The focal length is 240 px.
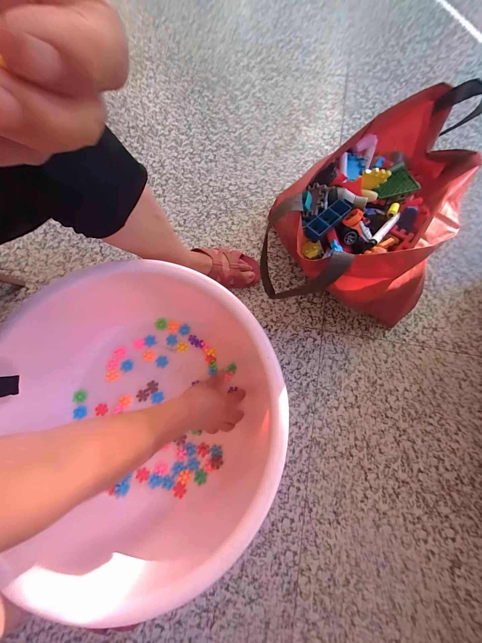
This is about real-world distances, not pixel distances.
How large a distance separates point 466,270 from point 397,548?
617 millimetres

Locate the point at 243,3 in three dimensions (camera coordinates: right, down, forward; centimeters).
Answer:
(1.1, -120.1, 90.9)

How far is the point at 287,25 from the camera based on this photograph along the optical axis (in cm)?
80.7

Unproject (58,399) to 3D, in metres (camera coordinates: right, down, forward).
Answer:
(-0.365, 0.156, 0.481)

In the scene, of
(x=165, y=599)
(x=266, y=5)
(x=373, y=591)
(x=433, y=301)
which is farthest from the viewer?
(x=266, y=5)

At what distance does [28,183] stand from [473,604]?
96.1cm

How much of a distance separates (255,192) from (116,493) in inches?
29.69

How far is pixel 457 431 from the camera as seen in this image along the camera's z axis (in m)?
0.498

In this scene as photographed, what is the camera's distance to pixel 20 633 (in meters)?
0.428

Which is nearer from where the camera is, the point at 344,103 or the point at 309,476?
the point at 309,476

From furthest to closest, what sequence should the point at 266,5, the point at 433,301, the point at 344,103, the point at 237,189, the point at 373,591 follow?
the point at 266,5
the point at 344,103
the point at 237,189
the point at 433,301
the point at 373,591

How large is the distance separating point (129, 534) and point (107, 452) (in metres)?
0.257

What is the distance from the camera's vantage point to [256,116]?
2.336 feet

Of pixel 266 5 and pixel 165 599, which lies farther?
pixel 266 5

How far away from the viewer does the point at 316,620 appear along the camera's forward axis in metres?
0.429

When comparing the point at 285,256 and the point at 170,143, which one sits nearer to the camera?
the point at 285,256

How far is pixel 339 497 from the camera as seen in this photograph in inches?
18.60

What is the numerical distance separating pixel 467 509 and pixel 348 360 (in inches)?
13.72

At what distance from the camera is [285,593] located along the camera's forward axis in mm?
440

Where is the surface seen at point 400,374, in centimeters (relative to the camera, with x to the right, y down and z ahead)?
(34.8, 11.7, 52.8)

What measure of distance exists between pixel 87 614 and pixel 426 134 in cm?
88.4

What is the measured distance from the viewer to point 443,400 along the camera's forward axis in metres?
0.514

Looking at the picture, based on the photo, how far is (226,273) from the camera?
1.765ft
